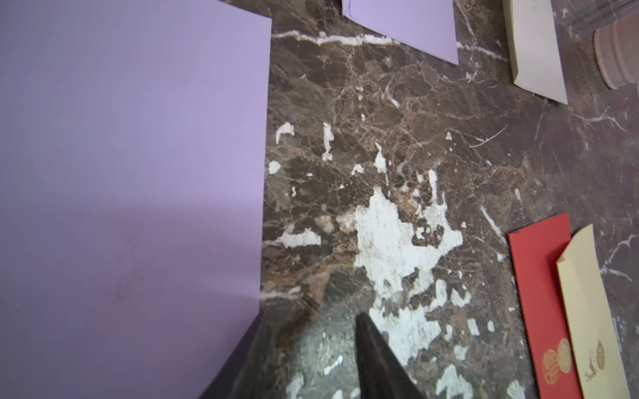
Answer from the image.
As viewed by the camera, the gripper fingers sit, relative to the gold seal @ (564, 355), on the left.
toward the gold seal, the camera-relative depth direction for the lilac envelope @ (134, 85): farther
Compared with the lilac envelope, the jaws are further to the right in the image.
Gripper direction (vertical, image) to get away from the gold seal: up.
In image terms, the vertical direction the gold seal must move to reach the lilac envelope is up.
